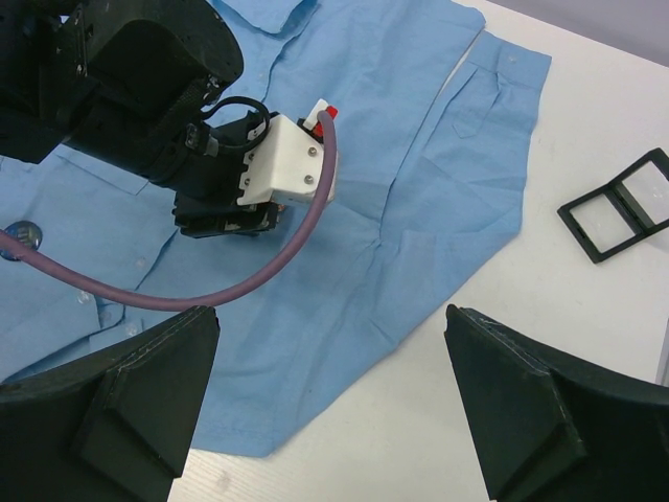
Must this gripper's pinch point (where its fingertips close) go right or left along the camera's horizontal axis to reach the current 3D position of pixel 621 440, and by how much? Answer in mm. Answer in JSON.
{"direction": "right", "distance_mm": 45}

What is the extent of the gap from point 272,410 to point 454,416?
0.542ft

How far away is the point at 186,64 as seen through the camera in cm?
20.7

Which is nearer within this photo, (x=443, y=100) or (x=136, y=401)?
(x=136, y=401)

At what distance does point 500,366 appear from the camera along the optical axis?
0.331 feet

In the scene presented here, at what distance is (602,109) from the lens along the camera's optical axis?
487 millimetres

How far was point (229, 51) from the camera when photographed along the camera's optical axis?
0.227 meters

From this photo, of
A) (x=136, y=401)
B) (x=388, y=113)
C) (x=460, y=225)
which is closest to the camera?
(x=136, y=401)

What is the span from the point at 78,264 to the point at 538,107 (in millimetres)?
536

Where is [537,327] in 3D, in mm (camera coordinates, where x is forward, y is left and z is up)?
(402, -202, -77)

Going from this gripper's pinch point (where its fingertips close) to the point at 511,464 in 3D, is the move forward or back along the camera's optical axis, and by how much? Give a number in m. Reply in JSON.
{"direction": "back", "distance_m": 0.054}

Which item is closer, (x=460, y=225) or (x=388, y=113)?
(x=460, y=225)

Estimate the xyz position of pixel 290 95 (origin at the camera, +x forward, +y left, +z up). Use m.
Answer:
(0.472, 0.048, 0.177)

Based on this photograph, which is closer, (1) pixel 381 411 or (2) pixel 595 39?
(1) pixel 381 411

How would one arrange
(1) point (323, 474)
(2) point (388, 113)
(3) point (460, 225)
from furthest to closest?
(2) point (388, 113)
(3) point (460, 225)
(1) point (323, 474)

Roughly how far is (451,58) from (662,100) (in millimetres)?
260

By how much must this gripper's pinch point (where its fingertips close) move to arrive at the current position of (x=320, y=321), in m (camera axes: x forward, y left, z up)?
(0.243, 0.008, -0.050)

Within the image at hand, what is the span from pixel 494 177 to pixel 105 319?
42.3 cm

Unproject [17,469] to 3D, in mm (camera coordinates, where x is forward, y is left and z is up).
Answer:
(56, 44, -30)

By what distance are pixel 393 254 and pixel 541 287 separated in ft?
0.509

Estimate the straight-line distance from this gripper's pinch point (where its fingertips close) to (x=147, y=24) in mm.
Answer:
149

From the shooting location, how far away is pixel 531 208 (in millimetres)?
443

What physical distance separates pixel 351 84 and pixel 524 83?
21.0cm

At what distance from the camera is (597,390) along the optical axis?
0.226 feet

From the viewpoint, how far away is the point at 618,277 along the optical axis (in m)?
0.421

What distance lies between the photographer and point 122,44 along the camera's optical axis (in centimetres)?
18.8

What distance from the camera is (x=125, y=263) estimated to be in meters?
0.406
